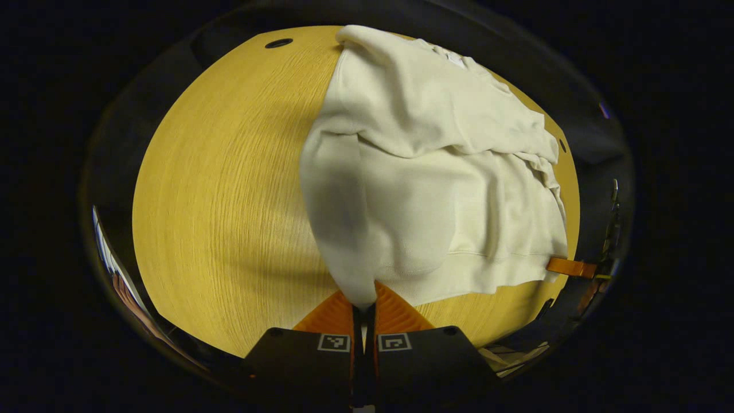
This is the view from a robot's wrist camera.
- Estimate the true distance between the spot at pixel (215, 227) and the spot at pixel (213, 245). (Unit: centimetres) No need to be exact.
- approximately 2 cm
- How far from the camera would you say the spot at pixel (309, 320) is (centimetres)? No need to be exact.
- approximately 8 cm
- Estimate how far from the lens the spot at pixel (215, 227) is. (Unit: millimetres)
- approximately 139 mm
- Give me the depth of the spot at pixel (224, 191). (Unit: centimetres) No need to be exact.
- approximately 14 cm
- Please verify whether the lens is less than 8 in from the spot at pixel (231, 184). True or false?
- true
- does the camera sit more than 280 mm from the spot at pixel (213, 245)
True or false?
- false
